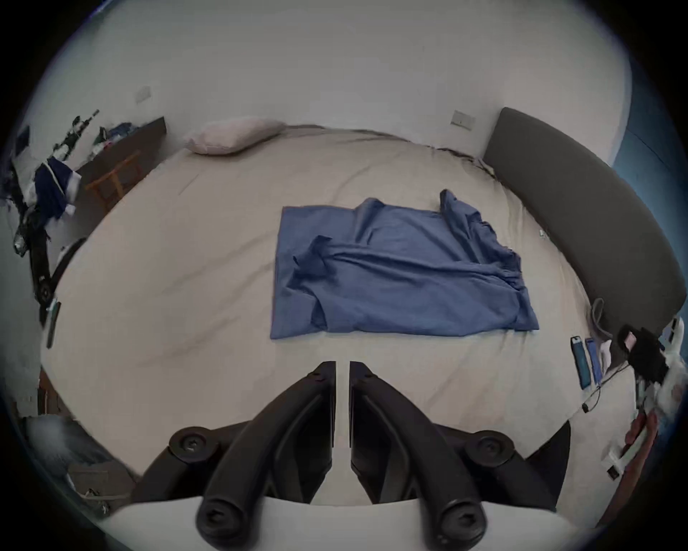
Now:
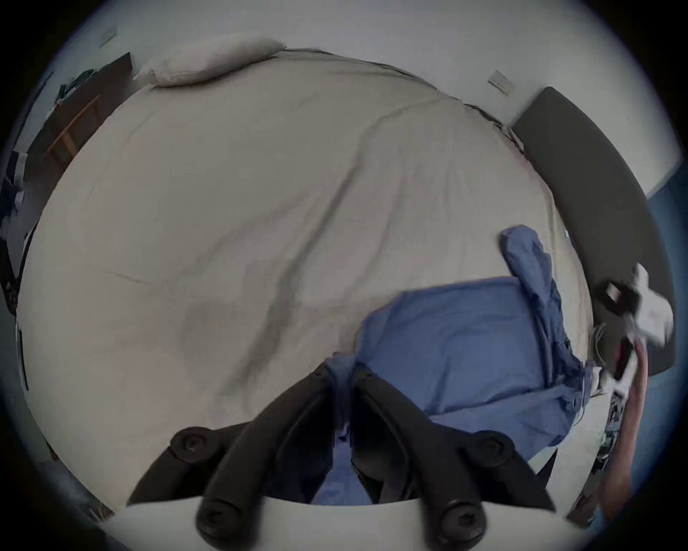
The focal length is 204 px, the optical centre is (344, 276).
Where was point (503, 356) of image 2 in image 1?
[447, 303]
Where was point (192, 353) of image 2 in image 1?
[235, 289]
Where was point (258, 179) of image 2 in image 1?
[277, 214]
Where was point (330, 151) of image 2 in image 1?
[319, 198]
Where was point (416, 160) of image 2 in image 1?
[376, 197]
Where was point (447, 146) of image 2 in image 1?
[405, 184]
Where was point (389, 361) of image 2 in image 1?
[348, 294]
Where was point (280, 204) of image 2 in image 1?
[290, 225]
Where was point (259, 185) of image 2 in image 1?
[278, 216]
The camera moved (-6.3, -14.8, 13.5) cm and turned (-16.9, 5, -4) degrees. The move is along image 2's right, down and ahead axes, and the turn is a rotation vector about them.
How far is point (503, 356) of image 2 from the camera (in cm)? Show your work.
Match in image 1: (447, 303)
Lens distortion: too large to triangulate
Estimated depth ~ 20.7 cm
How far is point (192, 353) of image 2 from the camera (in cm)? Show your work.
Match in image 1: (235, 289)
Lens distortion: too large to triangulate
Estimated depth ~ 14.4 cm
